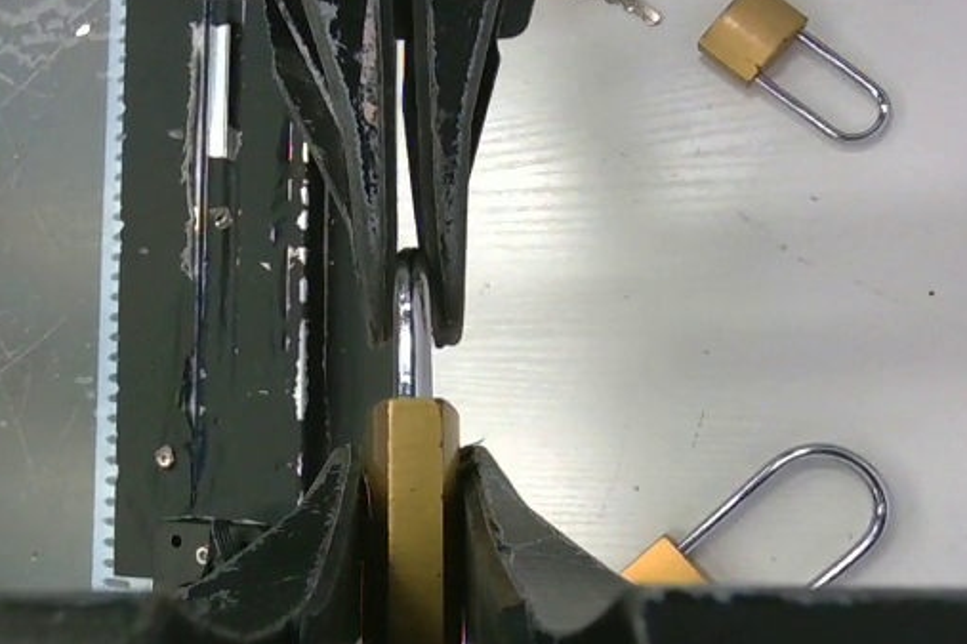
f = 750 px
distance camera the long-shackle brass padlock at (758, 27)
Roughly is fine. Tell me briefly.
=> The long-shackle brass padlock at (758, 27) is at a depth of 0.27 m.
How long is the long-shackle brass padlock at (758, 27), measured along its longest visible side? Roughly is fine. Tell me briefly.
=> The estimated length of the long-shackle brass padlock at (758, 27) is 0.07 m.
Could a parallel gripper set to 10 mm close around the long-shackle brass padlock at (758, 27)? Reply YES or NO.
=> NO
